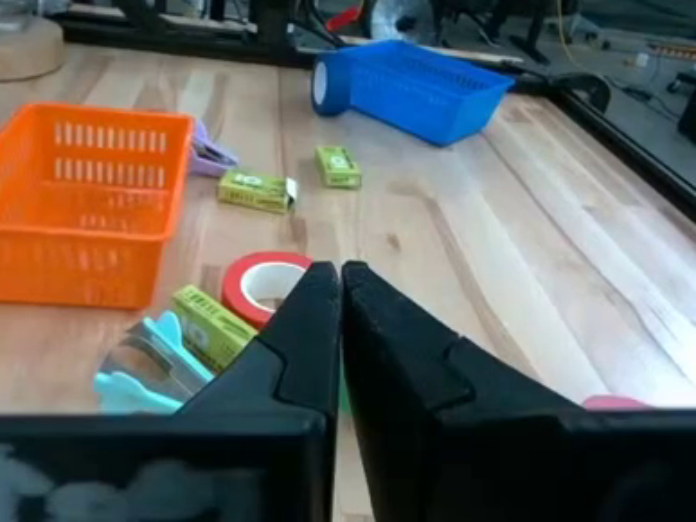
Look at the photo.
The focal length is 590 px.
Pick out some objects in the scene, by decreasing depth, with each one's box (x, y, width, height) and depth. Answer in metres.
1. blue tape roll: [311, 54, 40, 63]; 0.572 m
2. blue plastic basket: [313, 41, 201, 105]; 0.538 m
3. green small box: [315, 146, 46, 43]; 0.457 m
4. purple clamp: [191, 119, 46, 59]; 0.450 m
5. green small box: [218, 169, 81, 45]; 0.411 m
6. red tape roll: [221, 252, 92, 77]; 0.324 m
7. green small box: [173, 284, 84, 89]; 0.280 m

